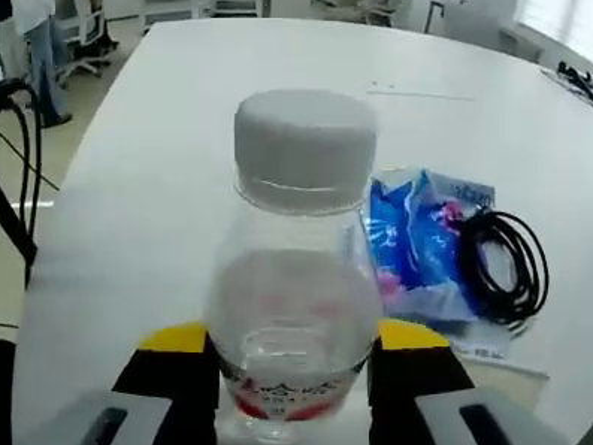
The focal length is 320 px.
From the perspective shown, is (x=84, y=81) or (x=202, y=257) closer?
(x=202, y=257)

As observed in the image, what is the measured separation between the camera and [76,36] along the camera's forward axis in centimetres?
185.2

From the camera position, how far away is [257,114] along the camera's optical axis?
0.058 metres

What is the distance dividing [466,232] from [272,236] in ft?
0.801

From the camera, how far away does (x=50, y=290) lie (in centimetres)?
20.1

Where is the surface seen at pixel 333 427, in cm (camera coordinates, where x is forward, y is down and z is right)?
(17.0, 13.2, 2.4)

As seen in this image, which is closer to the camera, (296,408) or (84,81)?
(296,408)

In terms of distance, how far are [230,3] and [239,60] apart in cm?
265.6

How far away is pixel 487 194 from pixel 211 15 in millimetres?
3082

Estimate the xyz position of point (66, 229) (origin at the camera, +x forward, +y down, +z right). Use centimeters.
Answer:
(24.5, 1.4, -21.9)

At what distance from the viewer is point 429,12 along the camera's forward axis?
8.591 feet

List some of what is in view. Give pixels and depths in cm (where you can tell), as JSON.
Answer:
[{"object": "clear bottle", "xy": [295, 305]}, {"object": "blue packet", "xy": [424, 238], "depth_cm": 24.3}]

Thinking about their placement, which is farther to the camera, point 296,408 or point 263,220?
point 296,408

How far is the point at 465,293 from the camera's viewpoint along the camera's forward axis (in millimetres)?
222

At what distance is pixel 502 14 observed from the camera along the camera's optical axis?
2.079 m

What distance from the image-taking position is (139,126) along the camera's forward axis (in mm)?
369

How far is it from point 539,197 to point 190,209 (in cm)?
45.2

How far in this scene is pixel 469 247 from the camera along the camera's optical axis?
24.3cm
